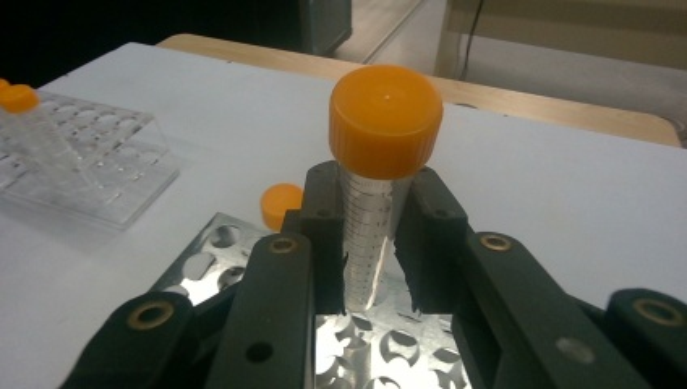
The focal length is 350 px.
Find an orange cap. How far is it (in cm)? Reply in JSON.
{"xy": [282, 196], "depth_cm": 15.8}
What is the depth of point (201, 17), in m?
1.22
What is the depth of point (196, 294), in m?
0.18
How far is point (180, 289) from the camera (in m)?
0.19
